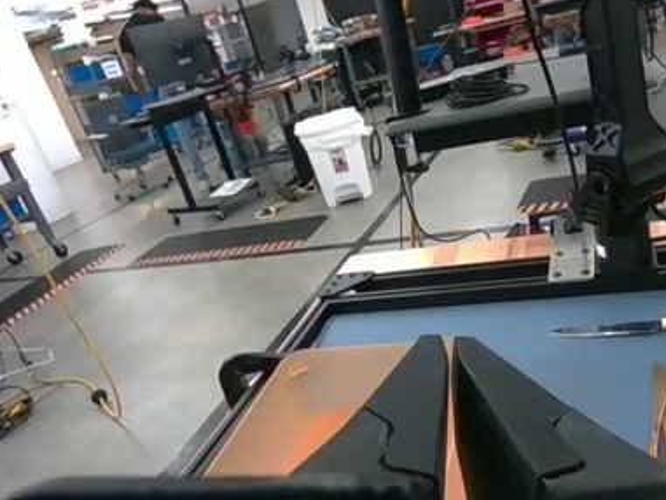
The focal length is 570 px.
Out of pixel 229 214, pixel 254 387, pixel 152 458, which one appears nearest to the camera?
pixel 254 387

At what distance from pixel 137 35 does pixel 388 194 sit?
2035mm

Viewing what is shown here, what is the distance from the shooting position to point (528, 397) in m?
0.075

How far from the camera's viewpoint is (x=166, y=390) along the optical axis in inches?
97.33

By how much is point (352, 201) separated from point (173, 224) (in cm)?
164.2

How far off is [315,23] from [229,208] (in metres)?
2.027

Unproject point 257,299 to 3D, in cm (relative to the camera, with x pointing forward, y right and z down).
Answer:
(304.8, -38.6, 26.4)

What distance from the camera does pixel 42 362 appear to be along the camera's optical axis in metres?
3.096

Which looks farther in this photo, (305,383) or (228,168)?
(228,168)

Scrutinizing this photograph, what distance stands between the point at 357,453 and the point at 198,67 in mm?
4620

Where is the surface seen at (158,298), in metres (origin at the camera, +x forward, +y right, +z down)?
(3.484, -1.022, 0.287)

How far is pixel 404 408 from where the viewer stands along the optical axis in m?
0.073

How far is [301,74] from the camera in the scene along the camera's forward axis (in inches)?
194.21

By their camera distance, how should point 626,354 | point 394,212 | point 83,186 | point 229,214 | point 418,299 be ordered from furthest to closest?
point 83,186
point 229,214
point 394,212
point 418,299
point 626,354

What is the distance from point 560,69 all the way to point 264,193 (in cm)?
403.8

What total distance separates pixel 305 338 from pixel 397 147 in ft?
1.744

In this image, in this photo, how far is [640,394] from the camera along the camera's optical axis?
43.6 centimetres

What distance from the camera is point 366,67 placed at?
5.743m

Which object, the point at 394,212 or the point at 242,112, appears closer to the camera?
the point at 394,212

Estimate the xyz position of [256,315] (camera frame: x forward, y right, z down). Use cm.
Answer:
(288.1, -37.4, 32.8)

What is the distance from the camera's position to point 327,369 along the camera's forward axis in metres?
0.529

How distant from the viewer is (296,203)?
438.7cm

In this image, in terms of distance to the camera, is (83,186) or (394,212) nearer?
(394,212)
